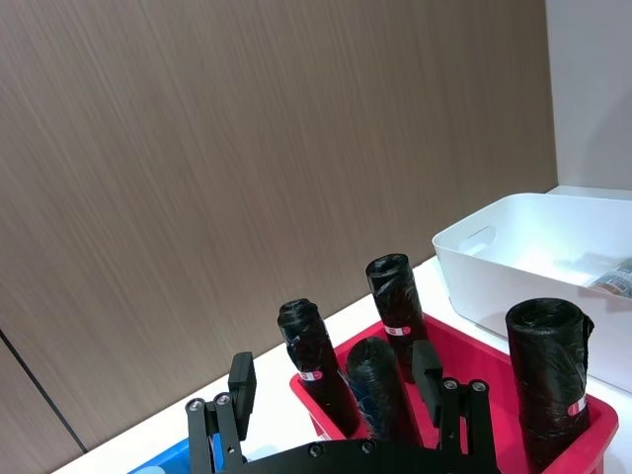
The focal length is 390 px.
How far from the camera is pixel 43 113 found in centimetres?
42.5

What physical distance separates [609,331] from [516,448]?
134 millimetres

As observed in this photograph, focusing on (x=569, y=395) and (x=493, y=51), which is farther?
(x=493, y=51)

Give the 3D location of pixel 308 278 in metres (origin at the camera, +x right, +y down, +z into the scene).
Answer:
(-0.015, 0.074, 0.616)

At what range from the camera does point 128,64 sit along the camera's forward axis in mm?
454

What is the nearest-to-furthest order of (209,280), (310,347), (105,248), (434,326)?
1. (310,347)
2. (434,326)
3. (105,248)
4. (209,280)

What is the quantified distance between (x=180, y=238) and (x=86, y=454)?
30.8cm

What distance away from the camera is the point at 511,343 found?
271mm

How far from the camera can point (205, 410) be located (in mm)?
159

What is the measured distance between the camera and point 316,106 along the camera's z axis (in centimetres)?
56.9

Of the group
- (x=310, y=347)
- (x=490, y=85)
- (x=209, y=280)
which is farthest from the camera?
(x=490, y=85)

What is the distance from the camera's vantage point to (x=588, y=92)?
71.9 centimetres

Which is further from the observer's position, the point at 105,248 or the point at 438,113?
the point at 438,113

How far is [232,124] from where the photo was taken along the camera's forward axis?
0.520 m

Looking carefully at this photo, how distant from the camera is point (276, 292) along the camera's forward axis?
594 millimetres

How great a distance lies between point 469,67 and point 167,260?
0.595m

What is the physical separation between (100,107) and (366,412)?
1.421 ft

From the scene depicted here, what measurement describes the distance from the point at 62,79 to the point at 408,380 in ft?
1.690

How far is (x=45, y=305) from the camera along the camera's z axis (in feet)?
1.501

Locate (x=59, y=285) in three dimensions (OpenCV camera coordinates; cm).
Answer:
(-30.9, 6.4, 46.1)

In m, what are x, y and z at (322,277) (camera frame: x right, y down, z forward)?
(0.007, 0.073, 0.627)

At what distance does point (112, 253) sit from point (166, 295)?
0.290ft

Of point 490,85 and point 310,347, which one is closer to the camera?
point 310,347
